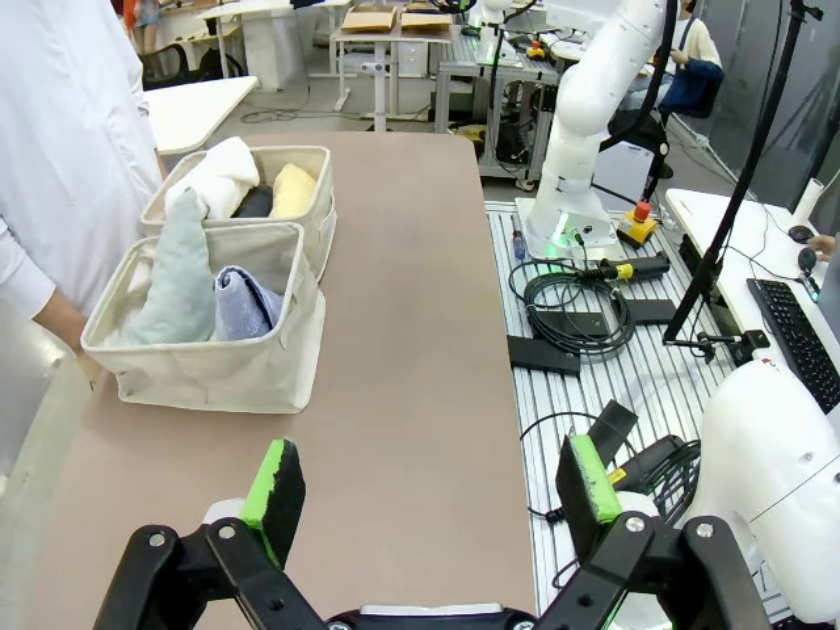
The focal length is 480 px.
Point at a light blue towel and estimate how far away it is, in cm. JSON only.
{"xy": [250, 307], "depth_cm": 47.4}
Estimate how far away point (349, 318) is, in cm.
68.8
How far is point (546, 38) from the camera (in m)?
2.30
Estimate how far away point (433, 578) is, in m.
0.45
